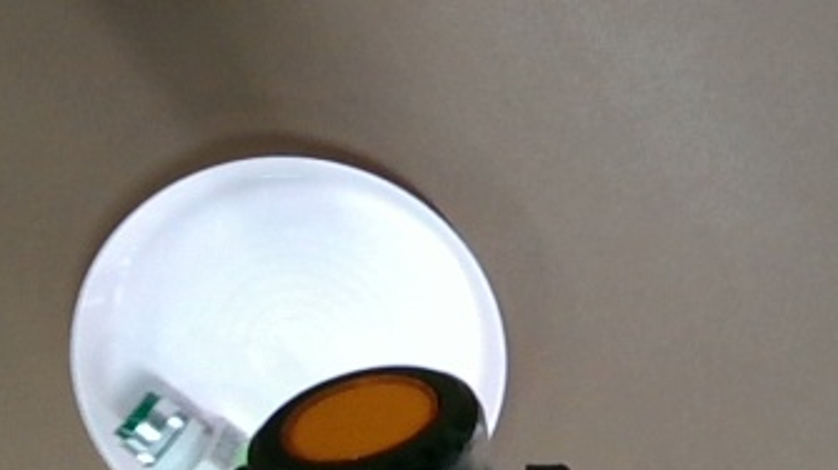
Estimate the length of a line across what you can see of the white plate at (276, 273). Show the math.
Physical size ≈ 17.9 cm
Edge pixels: (75, 388), (476, 260)
Size in the image = sqrt((476 - 75)^2 + (388 - 260)^2) = 421 px
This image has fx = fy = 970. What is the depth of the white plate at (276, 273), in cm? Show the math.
Depth = focal length * physical size / size in the image = 970 * 17.9 / 421 = 41.2 cm
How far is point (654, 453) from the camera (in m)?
0.444
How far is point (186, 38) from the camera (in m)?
0.399
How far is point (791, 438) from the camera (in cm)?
44.5
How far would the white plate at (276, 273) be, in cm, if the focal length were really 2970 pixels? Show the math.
Depth = focal length * physical size / size in the image = 2970 * 17.9 / 421 = 126.3 cm
